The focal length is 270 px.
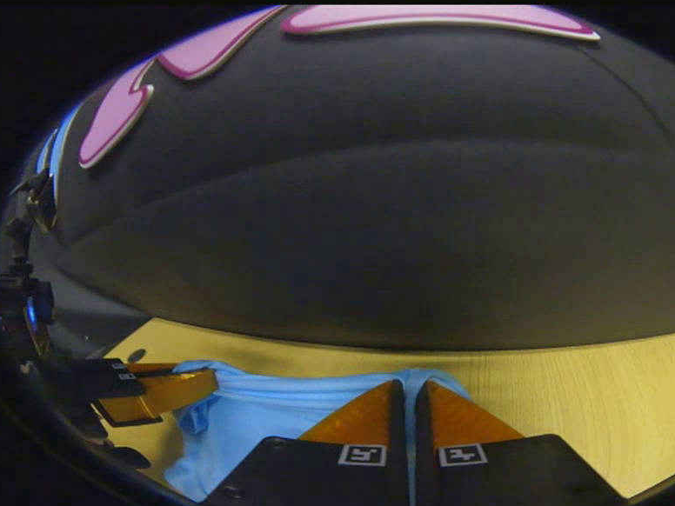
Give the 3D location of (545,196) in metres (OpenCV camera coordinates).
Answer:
(0.114, -0.043, 0.112)

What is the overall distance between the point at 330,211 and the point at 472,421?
15.5 cm

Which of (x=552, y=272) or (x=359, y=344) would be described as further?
(x=359, y=344)

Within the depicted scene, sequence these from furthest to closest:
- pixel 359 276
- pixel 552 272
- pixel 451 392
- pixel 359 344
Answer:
pixel 359 344 > pixel 359 276 > pixel 552 272 > pixel 451 392

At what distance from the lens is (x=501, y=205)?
0.422 ft

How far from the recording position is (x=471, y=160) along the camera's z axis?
11.7cm

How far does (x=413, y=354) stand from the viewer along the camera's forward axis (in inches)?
11.25

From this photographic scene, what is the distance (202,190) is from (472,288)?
239 mm

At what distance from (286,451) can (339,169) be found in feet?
0.506

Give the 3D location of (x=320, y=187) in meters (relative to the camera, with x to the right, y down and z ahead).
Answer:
(-0.012, -0.046, 0.159)

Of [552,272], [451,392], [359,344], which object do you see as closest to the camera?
[451,392]

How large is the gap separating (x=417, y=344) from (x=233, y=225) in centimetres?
24.7

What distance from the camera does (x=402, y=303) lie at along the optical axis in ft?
0.746

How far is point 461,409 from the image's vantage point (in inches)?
3.47

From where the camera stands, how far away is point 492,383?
20.0 cm

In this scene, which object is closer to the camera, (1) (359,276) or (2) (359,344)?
(1) (359,276)

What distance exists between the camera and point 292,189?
6.49 inches

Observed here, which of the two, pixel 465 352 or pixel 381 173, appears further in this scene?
pixel 465 352

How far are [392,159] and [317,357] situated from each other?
11.61 inches

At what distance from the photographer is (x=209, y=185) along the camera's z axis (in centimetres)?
18.0

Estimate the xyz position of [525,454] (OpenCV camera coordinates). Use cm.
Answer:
(5.3, 7.1, 4.0)

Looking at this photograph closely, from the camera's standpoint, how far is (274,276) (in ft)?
0.808

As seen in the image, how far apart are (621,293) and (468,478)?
237 mm
